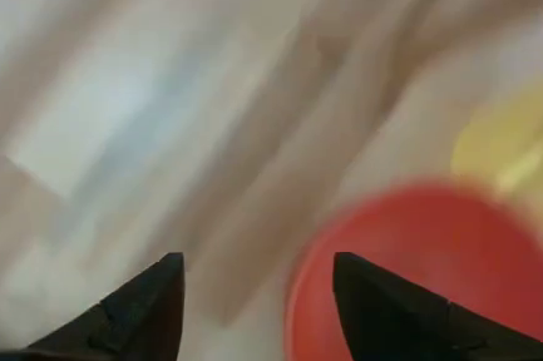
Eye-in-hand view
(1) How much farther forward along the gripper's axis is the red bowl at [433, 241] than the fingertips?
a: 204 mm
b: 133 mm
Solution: b: 133 mm
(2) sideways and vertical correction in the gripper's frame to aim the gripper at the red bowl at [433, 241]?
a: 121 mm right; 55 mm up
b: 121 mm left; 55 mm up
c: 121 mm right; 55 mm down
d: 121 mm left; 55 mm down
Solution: c: 121 mm right; 55 mm down
